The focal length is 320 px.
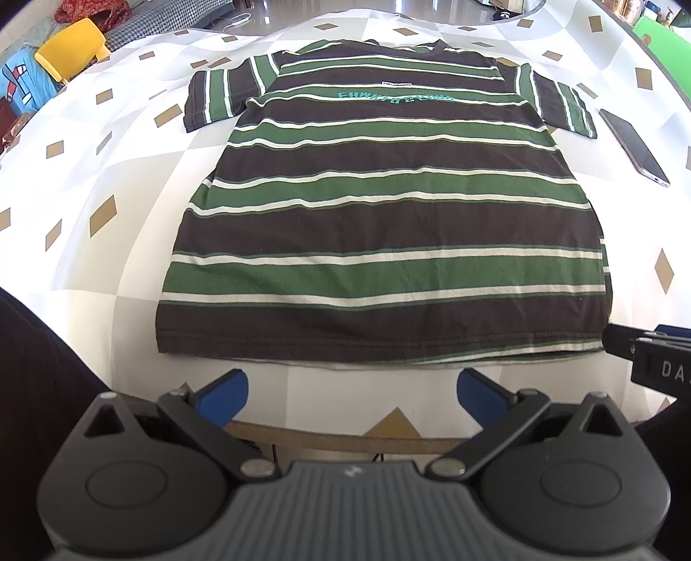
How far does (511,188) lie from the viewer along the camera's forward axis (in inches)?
10.27

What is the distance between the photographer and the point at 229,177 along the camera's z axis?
10.76 inches

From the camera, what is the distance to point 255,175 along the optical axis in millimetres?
273

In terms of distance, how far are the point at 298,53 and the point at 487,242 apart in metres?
0.427

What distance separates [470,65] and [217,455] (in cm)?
54.7

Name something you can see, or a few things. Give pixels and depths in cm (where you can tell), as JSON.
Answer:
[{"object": "striped T-shirt", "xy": [380, 207], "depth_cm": 25.3}, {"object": "table", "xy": [87, 181], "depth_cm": 34.6}, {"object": "yellow chair", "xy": [71, 50]}]

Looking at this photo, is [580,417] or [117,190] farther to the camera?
[117,190]

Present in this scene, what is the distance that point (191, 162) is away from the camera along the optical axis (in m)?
0.304

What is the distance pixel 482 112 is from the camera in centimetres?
31.3

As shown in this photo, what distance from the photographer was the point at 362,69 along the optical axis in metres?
0.356

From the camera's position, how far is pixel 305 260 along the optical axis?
0.785 feet

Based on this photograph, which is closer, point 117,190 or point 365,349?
point 365,349

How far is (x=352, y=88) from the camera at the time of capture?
33.9 centimetres

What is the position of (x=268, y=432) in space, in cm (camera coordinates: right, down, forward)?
(-6.6, 10.7, 23.3)

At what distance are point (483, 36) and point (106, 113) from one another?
2.971 ft

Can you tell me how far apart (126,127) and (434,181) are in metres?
0.490

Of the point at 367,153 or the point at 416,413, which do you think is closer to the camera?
the point at 416,413

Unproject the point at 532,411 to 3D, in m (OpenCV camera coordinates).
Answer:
(0.052, 0.033, 0.079)
